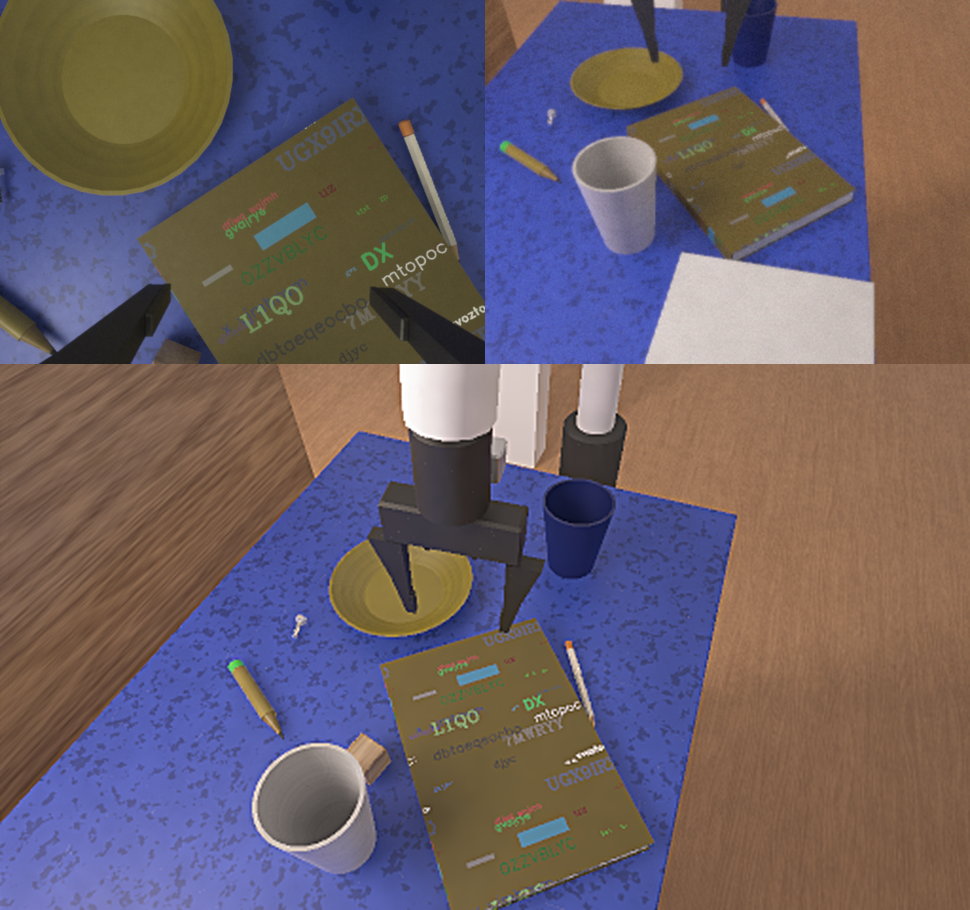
the depth at the book at <312, 257>?
A. 206 mm
B. 357 mm
C. 119 mm
D. 619 mm

A.

Given 99 mm, is the plate at <112, 85> nearer the camera than that?
A. Yes
B. No

B.

Range to the pencil at <429, 186>?
A. 211 mm
B. 435 mm
C. 303 mm

A.

